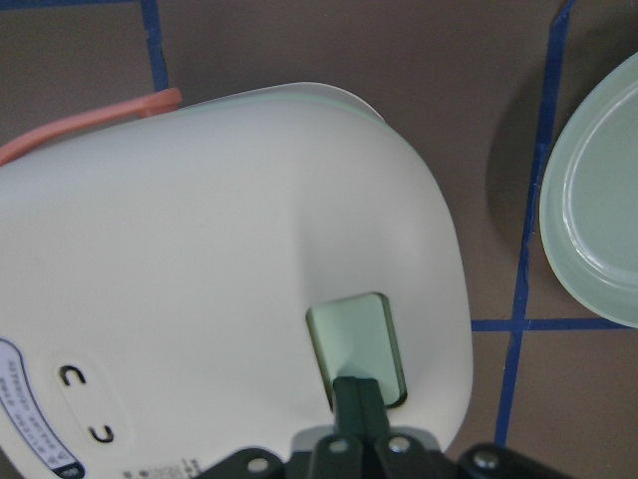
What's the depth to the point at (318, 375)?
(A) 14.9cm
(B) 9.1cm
A
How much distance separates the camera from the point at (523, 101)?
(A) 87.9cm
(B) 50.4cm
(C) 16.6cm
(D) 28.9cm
D
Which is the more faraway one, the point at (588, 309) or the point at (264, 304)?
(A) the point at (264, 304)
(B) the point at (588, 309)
B
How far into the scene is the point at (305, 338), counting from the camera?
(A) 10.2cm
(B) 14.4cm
B
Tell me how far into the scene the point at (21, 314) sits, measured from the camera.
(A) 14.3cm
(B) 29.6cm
A
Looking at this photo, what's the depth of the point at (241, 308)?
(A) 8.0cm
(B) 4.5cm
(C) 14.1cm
C
